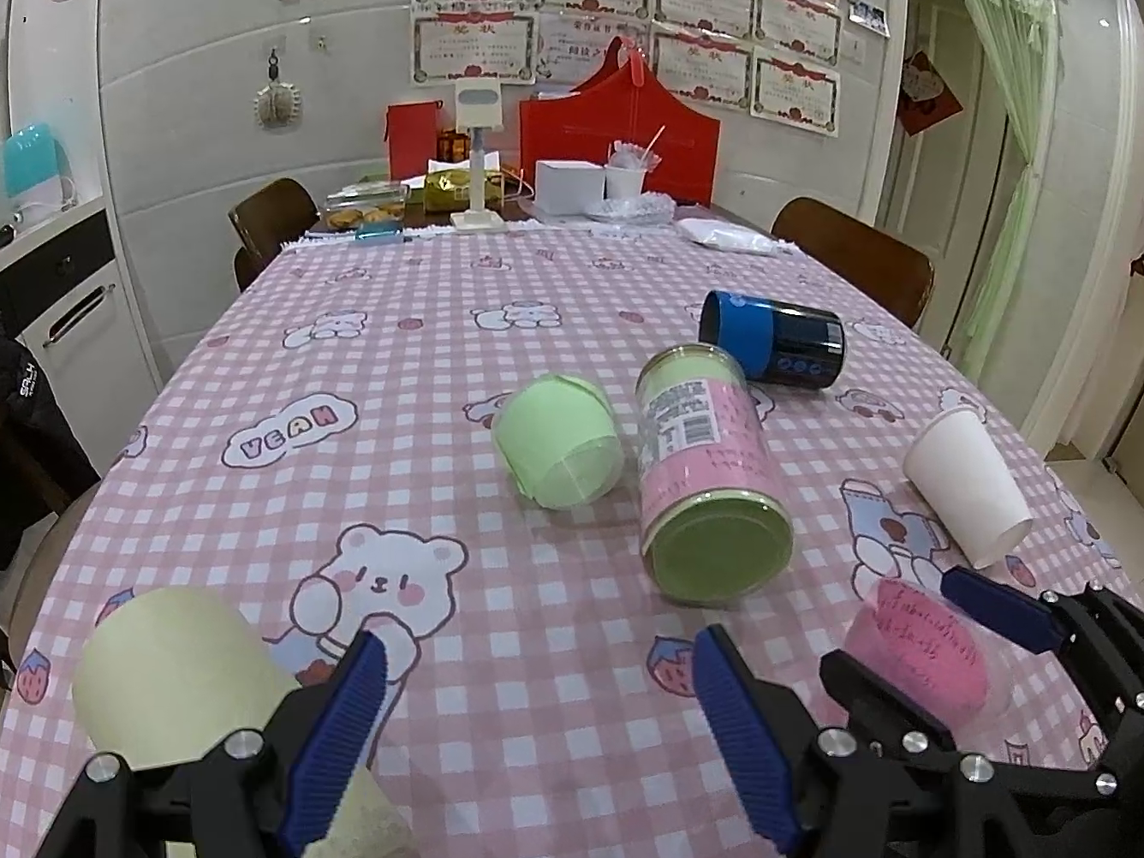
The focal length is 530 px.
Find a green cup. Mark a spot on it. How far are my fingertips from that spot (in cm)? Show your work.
Where the fingertips would meet: pixel (536, 638), depth ≈ 13.1 cm
Green cup: pixel (557, 441), depth ≈ 24.5 cm
Forward = object depth - fingertip depth = 24.5 - 13.1 = 11.4 cm
Right of the fingertips ≈ 1.0 cm
Down from the fingertips ≈ -6.3 cm
Total distance = √(forward² + right² + down²) = √(11.4² + 1.0² + (-6.3)²) = 13.1 cm
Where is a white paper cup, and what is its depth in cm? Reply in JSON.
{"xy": [970, 485], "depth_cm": 24.0}
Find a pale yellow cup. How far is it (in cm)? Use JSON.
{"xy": [189, 682], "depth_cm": 11.8}
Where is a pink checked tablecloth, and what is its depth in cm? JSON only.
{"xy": [446, 407], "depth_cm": 34.4}
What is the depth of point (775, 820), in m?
0.066
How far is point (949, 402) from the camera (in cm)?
40.9
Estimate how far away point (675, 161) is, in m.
0.918
